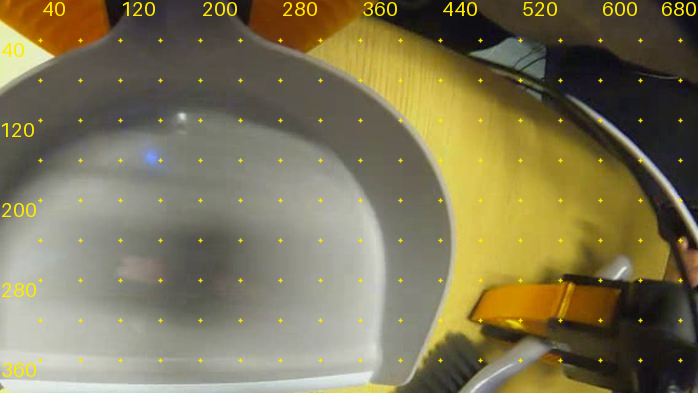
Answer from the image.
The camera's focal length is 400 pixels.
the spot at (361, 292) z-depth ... 0.175 meters.
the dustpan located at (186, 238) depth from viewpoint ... 0.144 meters.
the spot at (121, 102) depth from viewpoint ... 0.124 meters.
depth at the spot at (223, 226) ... 0.151 meters.
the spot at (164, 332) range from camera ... 0.136 meters.
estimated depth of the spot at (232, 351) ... 0.148 meters.
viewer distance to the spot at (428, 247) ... 0.160 meters.
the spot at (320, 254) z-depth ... 0.167 meters.
